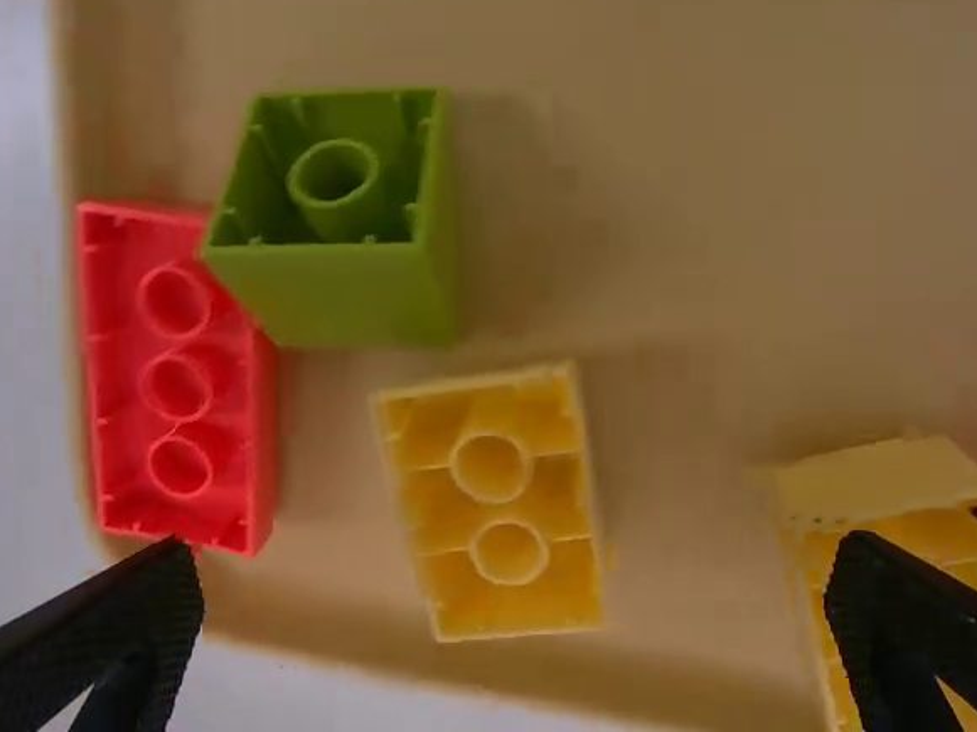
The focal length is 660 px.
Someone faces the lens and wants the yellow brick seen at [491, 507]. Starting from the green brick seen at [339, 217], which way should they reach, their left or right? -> left
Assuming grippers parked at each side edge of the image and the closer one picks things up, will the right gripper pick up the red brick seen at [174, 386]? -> no
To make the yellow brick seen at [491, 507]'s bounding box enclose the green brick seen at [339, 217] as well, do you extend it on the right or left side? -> left
